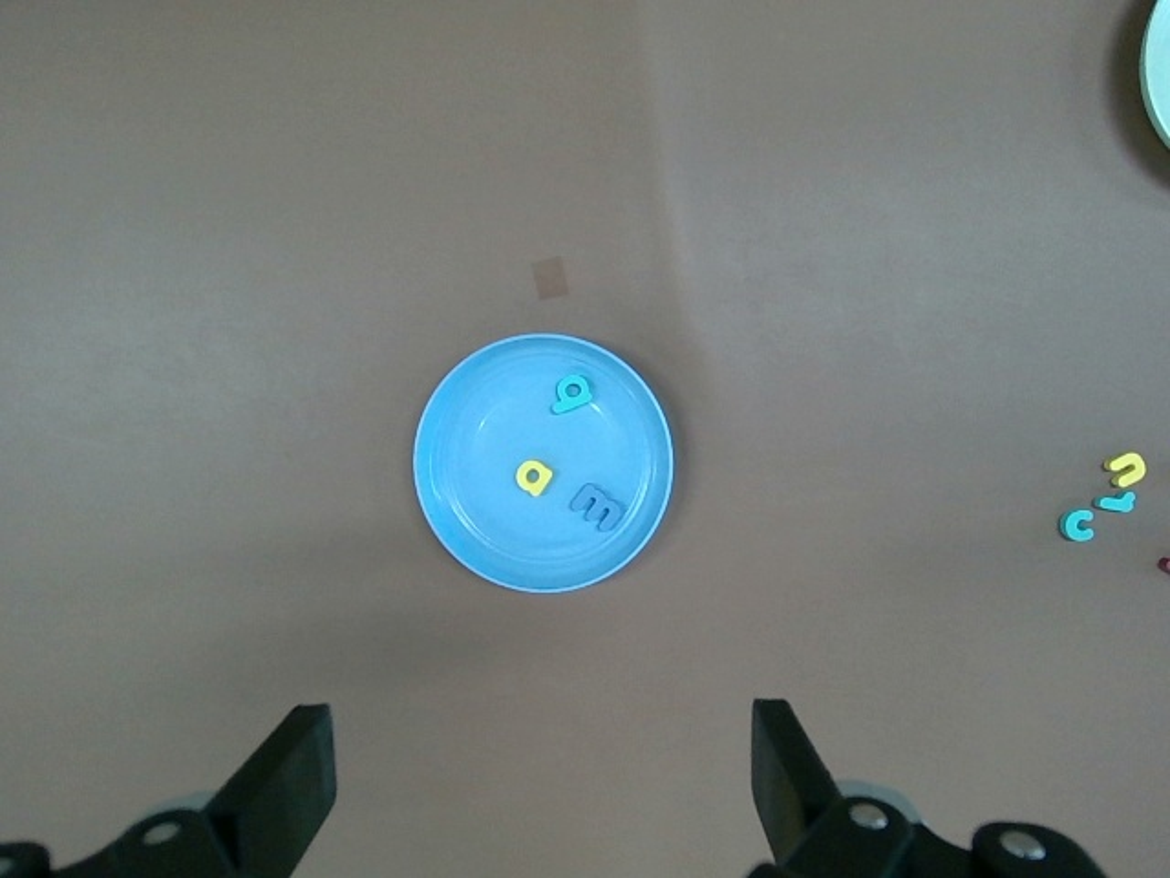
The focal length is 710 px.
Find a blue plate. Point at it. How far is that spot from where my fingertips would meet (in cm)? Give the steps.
Where the fingertips would meet: pixel (546, 715), depth ≈ 16.4 cm
Blue plate: pixel (542, 443), depth ≈ 55.4 cm
Forward = object depth - fingertip depth = 55.4 - 16.4 = 39.0 cm
Right of the fingertips ≈ -2.8 cm
Down from the fingertips ≈ -6.5 cm
Distance = √(forward² + right² + down²) = √(39.0² + (-2.8)² + (-6.5)²) = 39.6 cm
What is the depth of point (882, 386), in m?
0.551
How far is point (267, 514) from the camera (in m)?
0.570
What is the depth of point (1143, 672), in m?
0.566
